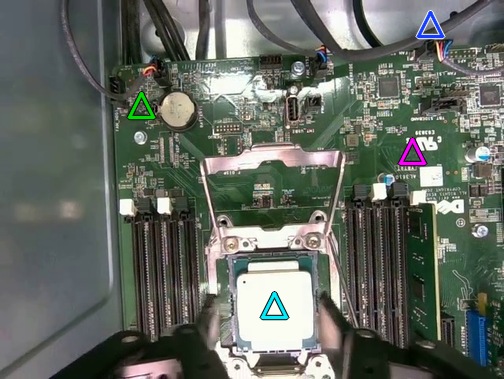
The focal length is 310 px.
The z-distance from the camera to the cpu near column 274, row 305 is 6.8 inches.
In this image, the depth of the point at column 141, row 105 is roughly 7.2 inches.
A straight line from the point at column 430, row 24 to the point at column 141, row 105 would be 7.3 inches long.
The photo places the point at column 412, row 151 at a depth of 7.1 inches.
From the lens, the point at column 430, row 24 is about 7.6 inches away.
